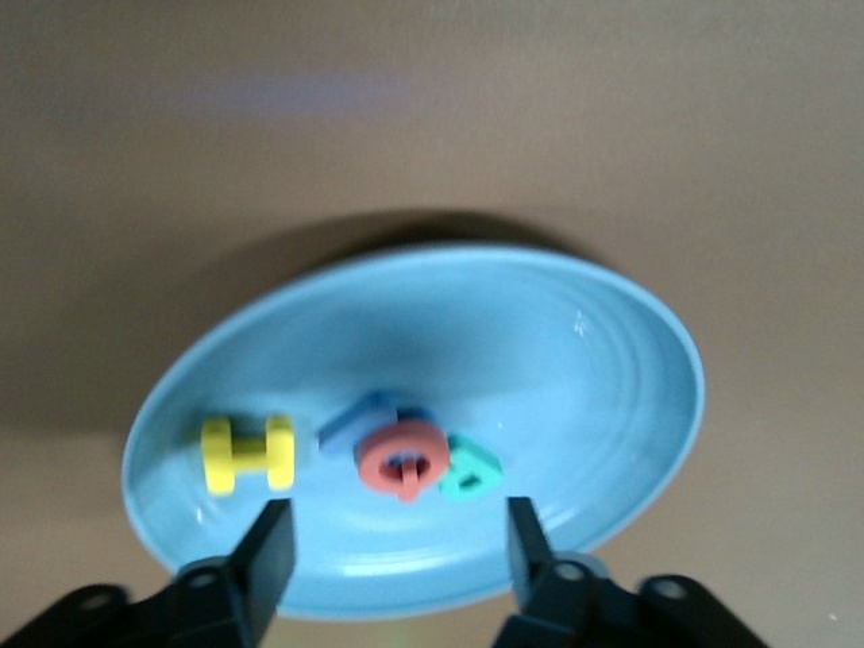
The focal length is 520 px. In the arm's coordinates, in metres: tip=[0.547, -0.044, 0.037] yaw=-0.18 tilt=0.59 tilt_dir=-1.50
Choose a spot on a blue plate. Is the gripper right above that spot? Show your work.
Blue plate: pixel (537, 354)
Spot straight below the gripper: (392, 460)
Offset right in the image ≈ 0.053 m
Offset up in the image ≈ 0.028 m
Image right, in the arm's axes = (cos(yaw), sin(yaw)) = (cos(-0.18), sin(-0.18)) = (0.984, -0.179)
Image up, in the arm's axes = (-sin(yaw), cos(yaw)) = (0.179, 0.984)
Move = offset right × image right + offset up × image up = 0.053 × (0.984, -0.179) + 0.028 × (0.179, 0.984) = (0.057, 0.018) m
Target = tip + move = (0.547, -0.044) + (0.057, 0.018) = (0.604, -0.026) m
Distance to move = √(0.057² + 0.018²) = 0.060 m
Lined up (within 0.02 m)? 0.060 ≥ 0.02, so no
